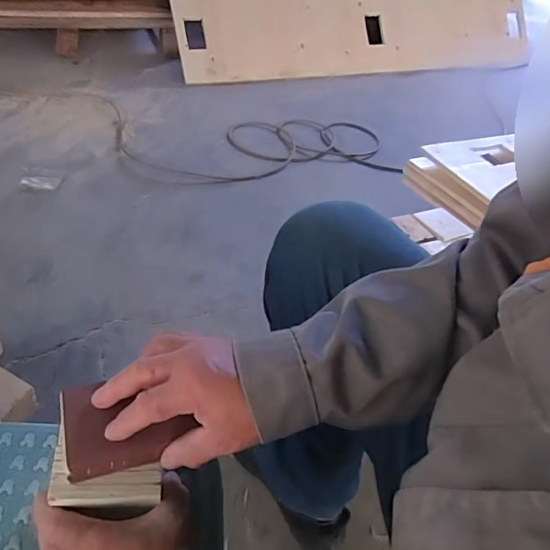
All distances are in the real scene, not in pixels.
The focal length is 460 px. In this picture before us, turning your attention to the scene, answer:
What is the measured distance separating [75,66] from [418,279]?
2.026 meters

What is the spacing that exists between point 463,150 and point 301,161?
491mm

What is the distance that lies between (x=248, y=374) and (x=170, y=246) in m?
0.858

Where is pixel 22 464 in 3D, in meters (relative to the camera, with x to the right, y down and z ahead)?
(-0.266, 0.199, 0.462)

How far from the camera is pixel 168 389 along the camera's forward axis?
0.353m

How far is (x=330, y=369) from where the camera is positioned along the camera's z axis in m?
0.356

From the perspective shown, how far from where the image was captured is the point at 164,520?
14.58 inches

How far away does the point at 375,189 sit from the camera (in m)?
1.516

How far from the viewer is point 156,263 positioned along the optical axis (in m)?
1.106

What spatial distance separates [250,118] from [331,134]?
0.311 metres

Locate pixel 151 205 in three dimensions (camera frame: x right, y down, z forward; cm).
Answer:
(-35.7, -20.1, 128.0)

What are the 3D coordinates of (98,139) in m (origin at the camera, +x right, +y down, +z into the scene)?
(-0.598, -0.456, 1.478)

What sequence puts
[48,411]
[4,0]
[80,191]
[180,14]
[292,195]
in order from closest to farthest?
[48,411] < [80,191] < [292,195] < [4,0] < [180,14]

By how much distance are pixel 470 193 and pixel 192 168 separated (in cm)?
79.9

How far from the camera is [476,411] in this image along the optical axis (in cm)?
29.1

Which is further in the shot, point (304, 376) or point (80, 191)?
point (80, 191)

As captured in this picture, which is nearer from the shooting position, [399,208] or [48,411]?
[48,411]

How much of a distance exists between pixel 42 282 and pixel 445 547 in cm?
101.8

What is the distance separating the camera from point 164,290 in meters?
1.062

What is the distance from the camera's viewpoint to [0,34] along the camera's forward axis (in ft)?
5.787

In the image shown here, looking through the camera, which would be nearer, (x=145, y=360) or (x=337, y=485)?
(x=145, y=360)

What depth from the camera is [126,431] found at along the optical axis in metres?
0.356

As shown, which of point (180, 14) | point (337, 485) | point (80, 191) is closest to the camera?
point (337, 485)
